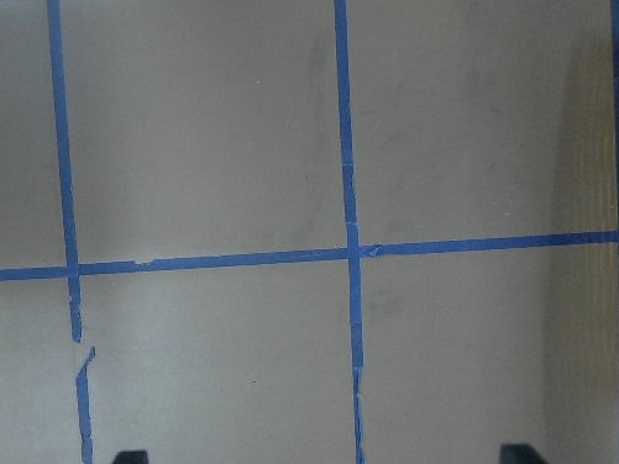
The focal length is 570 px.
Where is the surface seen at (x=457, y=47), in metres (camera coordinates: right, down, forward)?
(0.126, -0.157, 0.496)

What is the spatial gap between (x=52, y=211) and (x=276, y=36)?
242 mm

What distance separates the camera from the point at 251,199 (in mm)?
492

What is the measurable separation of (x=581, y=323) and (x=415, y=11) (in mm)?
308

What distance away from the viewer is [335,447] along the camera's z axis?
50.5cm

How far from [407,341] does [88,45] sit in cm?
37.3

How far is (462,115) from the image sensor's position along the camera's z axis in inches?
19.65

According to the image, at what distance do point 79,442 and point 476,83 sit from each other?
467 mm

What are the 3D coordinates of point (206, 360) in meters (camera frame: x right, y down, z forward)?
(-0.090, 0.114, 0.496)

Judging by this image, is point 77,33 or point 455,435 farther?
point 455,435

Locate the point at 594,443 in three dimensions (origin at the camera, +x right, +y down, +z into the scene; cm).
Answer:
(25.6, 19.1, 51.8)

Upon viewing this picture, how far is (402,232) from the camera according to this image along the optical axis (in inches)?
19.72

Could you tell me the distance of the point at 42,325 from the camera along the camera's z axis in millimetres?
485

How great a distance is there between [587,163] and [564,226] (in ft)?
0.189

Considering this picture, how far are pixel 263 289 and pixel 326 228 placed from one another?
76 millimetres

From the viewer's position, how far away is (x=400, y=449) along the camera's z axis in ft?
1.669

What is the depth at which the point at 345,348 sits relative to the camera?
50.2 cm

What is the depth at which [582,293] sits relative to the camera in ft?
1.680

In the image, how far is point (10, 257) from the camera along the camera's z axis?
480 millimetres
